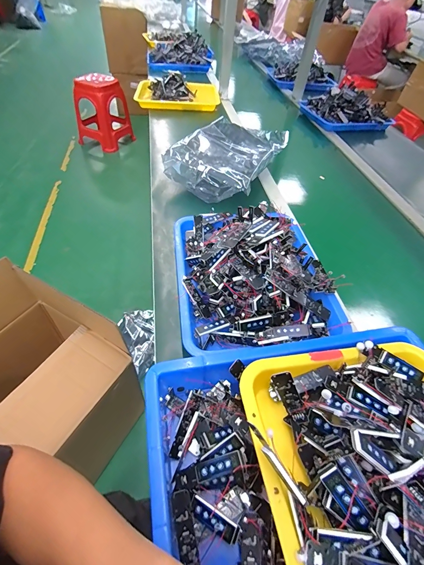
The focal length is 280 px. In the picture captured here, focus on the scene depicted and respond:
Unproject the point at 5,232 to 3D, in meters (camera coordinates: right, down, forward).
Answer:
(-1.275, -0.310, 1.739)

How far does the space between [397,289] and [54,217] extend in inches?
74.28

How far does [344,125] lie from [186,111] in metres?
0.610

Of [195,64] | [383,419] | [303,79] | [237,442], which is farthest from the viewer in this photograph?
[195,64]

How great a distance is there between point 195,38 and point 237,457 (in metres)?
2.128

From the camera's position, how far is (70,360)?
724mm

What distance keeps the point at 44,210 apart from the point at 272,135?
1.590 metres

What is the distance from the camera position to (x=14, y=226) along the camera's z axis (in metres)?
1.772

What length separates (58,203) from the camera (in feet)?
6.175

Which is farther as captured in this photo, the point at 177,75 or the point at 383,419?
the point at 177,75

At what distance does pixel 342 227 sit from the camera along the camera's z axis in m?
1.217

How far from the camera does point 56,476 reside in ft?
0.869

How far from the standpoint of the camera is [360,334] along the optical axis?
0.384 metres

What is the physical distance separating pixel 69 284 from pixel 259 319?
1.363m

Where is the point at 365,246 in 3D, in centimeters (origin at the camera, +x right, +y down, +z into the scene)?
(60.9, -14.5, 111.9)

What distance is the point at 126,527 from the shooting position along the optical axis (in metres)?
0.219

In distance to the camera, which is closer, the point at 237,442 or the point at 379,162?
the point at 237,442

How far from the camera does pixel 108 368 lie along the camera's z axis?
733mm

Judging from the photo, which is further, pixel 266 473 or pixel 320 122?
pixel 320 122

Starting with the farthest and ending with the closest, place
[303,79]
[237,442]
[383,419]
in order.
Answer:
1. [303,79]
2. [237,442]
3. [383,419]

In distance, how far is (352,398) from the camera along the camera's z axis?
0.986 feet

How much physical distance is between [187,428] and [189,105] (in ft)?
3.888

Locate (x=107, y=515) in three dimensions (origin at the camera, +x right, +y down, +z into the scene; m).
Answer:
(-0.084, 0.190, 0.229)
